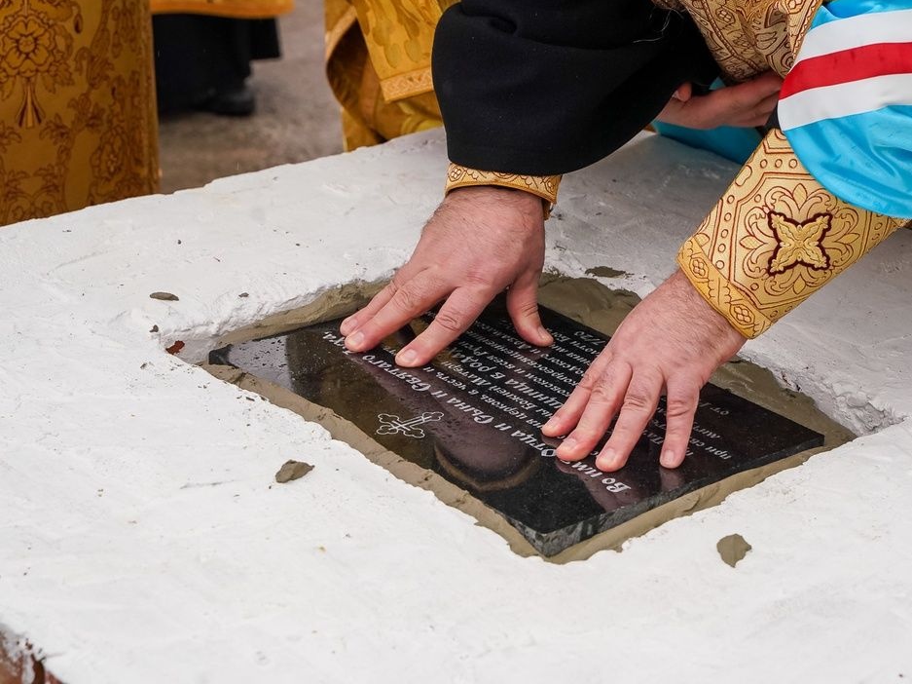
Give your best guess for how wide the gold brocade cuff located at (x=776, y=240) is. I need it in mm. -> 121
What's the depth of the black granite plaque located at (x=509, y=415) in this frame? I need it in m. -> 1.873
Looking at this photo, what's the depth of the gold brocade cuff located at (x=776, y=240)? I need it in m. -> 1.840
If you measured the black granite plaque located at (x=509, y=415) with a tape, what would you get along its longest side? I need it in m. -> 0.546
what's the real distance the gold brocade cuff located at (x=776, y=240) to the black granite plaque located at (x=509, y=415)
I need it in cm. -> 28.3
